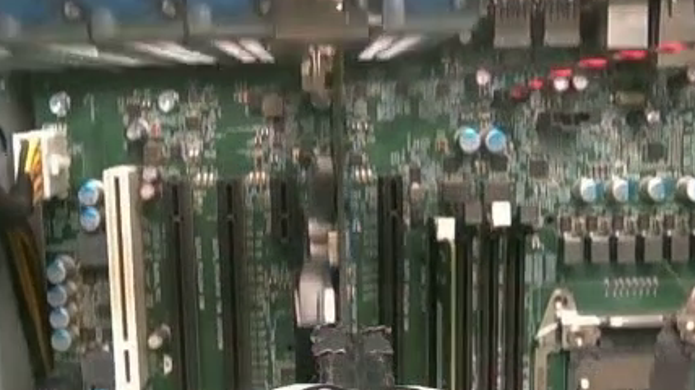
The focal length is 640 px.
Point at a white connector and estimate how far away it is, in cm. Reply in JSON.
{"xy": [51, 138], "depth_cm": 23.1}
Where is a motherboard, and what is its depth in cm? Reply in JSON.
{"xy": [541, 212], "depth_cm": 24.9}
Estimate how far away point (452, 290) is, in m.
0.241
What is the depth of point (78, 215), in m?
0.248
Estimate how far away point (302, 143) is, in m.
0.247
